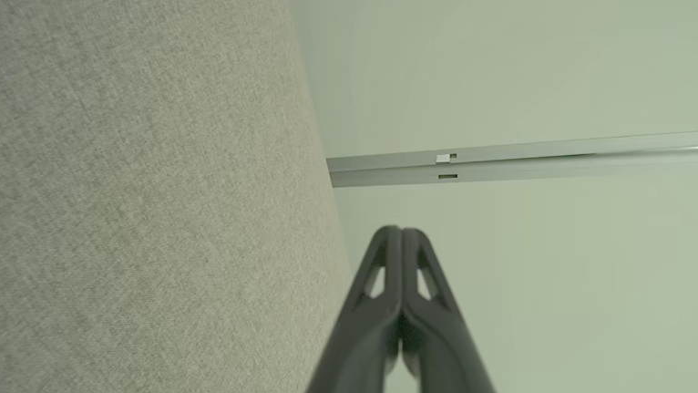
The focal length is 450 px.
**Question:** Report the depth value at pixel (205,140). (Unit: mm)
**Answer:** 227 millimeters

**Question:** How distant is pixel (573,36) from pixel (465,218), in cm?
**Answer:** 33.4 centimeters

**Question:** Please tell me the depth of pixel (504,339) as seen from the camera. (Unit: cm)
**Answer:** 92.0 centimeters

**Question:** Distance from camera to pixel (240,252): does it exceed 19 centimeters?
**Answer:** Yes

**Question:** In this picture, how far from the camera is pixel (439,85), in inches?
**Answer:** 26.6 inches

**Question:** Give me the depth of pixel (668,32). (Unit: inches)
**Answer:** 23.8 inches

